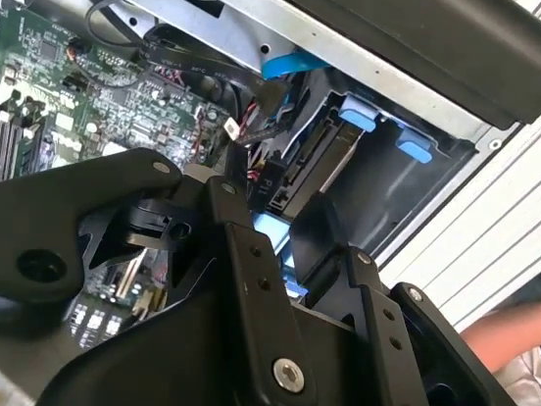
distance from camera to the disk at x=327, y=158 in cm? A rough figure will do. 19 cm
depth check: the spot at pixel x=213, y=304 vs the spot at pixel x=58, y=403, which is farther the spot at pixel x=213, y=304
Distance, the spot at pixel x=270, y=298 to the disk at x=327, y=158 in cm? A rough figure will do. 12 cm
Quick one: depth of the spot at pixel x=270, y=298 in cm? A rough figure will do. 8 cm
How far is the spot at pixel x=16, y=65 from me, looking through this camera in cm? A rough figure will do. 30 cm
